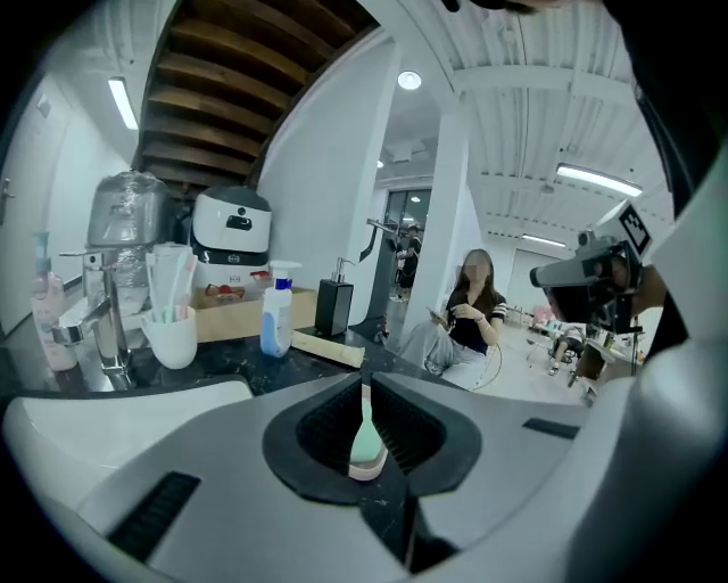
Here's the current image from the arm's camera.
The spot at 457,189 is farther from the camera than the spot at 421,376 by 88.2 centimeters.
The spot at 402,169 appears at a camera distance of 580.5 centimeters.
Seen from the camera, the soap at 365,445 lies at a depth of 14.7 centimeters.
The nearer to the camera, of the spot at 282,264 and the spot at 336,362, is the spot at 282,264.
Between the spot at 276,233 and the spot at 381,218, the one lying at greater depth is the spot at 381,218.
